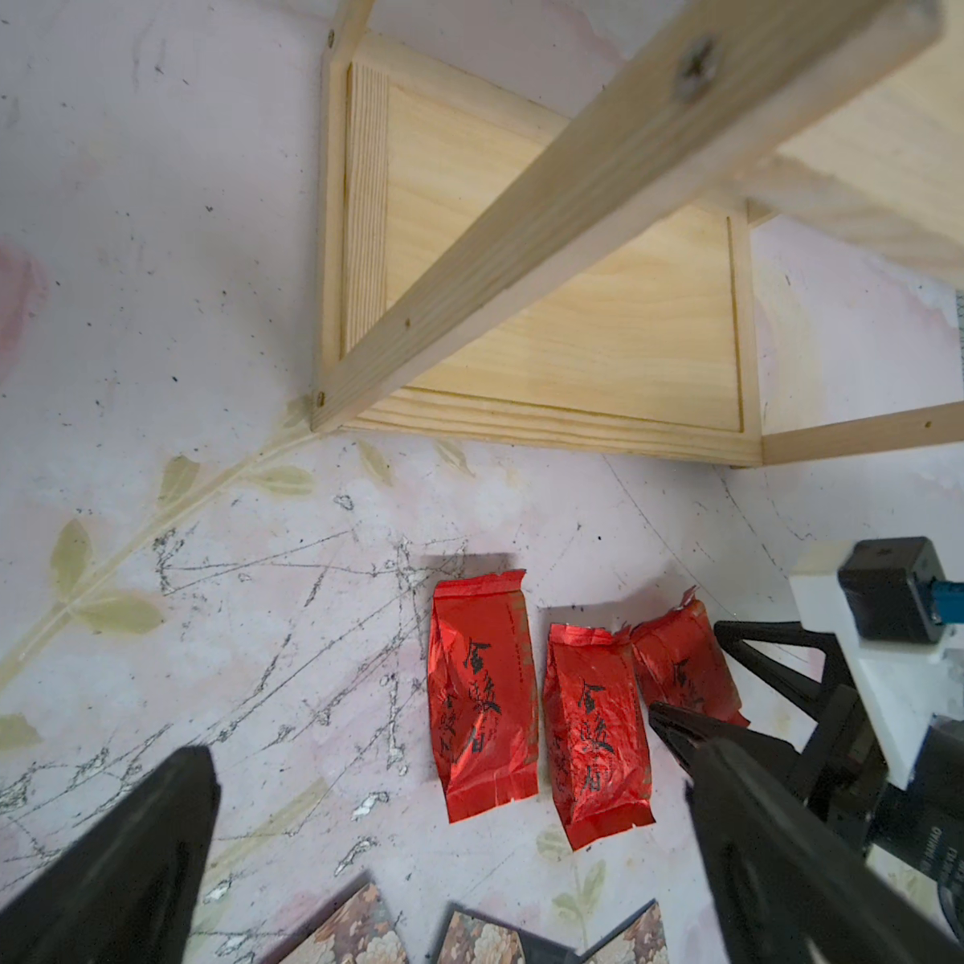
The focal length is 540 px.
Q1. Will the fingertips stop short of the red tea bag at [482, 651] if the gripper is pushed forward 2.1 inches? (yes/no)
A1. yes

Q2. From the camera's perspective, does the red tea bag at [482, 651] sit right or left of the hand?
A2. right

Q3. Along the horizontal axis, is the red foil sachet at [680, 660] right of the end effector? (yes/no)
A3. yes

